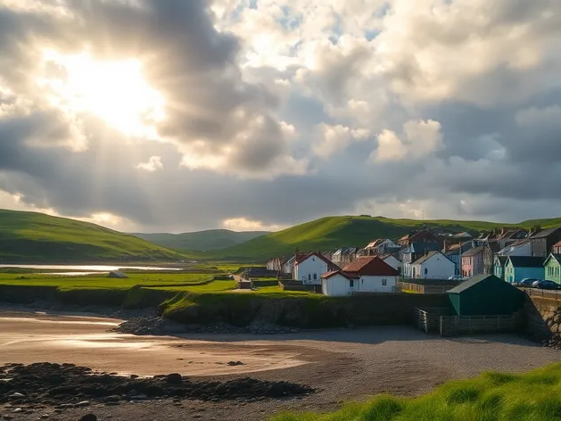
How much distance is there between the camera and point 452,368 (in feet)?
112

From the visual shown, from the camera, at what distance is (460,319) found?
50.5 m

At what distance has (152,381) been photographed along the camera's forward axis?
3075 cm

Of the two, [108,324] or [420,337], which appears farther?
[108,324]

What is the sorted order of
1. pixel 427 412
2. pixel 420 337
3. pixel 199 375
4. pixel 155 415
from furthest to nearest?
pixel 420 337
pixel 199 375
pixel 155 415
pixel 427 412

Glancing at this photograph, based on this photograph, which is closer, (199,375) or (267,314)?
(199,375)

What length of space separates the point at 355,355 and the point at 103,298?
141 ft

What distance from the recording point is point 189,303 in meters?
56.8

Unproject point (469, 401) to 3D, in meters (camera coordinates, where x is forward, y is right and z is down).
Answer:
(16.51, 5.54, 5.61)

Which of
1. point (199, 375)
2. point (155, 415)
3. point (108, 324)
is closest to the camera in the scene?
point (155, 415)

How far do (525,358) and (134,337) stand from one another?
32.0 metres

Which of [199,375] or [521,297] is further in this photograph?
[521,297]

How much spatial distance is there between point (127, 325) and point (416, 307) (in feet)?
93.4

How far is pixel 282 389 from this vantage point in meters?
28.3

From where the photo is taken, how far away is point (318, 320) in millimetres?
54107

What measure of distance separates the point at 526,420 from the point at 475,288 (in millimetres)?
40214

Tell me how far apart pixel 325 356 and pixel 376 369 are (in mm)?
6234

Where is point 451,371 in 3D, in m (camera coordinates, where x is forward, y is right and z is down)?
(33.13, 10.07, 9.47)

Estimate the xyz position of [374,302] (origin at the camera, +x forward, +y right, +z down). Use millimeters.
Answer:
(55723, 9265, 9146)

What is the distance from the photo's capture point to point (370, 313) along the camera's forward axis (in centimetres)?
5516

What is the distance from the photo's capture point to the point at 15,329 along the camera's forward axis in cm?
5408

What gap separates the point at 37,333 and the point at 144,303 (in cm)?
1703

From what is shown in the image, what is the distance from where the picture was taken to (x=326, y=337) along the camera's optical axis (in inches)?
1926
